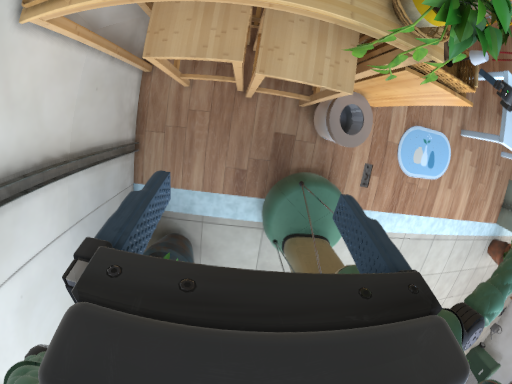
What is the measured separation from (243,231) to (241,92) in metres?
0.881

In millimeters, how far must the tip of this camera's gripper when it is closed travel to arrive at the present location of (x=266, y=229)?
1247

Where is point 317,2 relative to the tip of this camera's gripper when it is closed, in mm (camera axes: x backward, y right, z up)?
(-200, 119, 372)

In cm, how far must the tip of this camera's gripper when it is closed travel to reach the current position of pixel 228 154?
129.5

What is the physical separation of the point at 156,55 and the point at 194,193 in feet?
3.133

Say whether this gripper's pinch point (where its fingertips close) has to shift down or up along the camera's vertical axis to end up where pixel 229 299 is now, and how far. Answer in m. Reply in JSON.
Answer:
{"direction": "down", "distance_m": 0.024}

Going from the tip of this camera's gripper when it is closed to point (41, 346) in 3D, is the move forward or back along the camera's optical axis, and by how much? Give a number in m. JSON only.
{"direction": "forward", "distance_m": 0.074}

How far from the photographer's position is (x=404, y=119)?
1417 mm

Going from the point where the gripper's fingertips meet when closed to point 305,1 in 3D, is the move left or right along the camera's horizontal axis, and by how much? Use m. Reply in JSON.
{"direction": "right", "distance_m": 0.095}

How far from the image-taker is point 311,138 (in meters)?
1.422

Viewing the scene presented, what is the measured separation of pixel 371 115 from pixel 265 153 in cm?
65.6

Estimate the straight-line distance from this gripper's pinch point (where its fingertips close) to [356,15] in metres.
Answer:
0.464

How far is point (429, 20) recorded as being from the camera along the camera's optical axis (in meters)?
0.301

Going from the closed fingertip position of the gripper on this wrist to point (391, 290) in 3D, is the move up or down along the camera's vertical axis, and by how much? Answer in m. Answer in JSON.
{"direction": "down", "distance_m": 0.028}

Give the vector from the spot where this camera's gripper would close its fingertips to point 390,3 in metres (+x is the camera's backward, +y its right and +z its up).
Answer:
(-0.199, 0.296, 0.418)

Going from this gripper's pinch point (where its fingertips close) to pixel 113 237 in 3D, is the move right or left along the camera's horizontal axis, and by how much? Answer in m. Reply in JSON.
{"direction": "left", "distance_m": 0.056}

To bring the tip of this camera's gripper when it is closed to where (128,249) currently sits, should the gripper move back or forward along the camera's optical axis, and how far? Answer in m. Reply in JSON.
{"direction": "back", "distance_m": 0.069}

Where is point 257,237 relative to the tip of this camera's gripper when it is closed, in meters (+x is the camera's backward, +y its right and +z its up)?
(-1.437, 0.010, -0.303)

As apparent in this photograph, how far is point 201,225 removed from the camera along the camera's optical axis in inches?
60.52

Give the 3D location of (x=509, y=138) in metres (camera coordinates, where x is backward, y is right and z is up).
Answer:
(-1.021, 1.882, 0.397)
